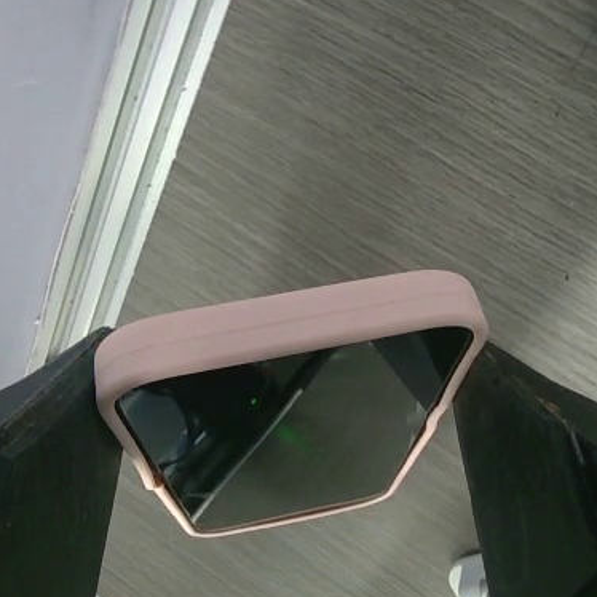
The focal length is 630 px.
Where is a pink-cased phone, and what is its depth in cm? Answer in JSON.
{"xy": [193, 340], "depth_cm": 11.0}
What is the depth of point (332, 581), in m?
0.305
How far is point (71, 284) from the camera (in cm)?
35.5
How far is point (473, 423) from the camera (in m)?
0.126
